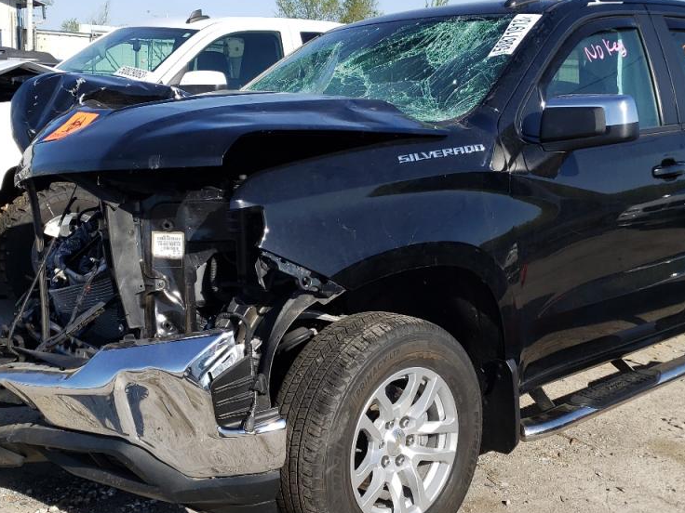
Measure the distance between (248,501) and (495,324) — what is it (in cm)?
119

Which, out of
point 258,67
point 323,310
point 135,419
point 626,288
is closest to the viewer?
point 135,419

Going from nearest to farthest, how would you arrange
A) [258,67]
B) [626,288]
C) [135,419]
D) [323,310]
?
[135,419]
[323,310]
[626,288]
[258,67]

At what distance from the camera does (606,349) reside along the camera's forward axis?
4.18m

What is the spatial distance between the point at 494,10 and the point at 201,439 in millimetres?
2430

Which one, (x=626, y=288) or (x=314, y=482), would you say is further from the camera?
(x=626, y=288)

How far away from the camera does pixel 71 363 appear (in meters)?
3.19

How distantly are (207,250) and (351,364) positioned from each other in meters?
0.63

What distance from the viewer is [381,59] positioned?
4.29m

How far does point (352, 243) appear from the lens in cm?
307

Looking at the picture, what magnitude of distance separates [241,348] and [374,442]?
24.3 inches

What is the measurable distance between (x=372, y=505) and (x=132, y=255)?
1.17 m

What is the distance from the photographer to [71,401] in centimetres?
284

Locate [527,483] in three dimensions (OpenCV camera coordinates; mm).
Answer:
(792, 976, 4085)

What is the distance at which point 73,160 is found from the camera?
126 inches

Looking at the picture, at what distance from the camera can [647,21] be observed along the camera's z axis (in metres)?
4.43

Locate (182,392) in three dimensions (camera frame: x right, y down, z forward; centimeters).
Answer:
(-46, 39, 275)

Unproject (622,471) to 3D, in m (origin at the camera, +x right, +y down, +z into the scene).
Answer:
(1.24, 0.95, 4.22)

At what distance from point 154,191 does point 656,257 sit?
2268 mm

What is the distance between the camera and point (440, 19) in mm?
4390

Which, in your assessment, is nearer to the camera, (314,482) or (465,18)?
(314,482)

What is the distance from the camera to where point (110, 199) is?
3.24 meters

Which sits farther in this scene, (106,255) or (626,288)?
(626,288)
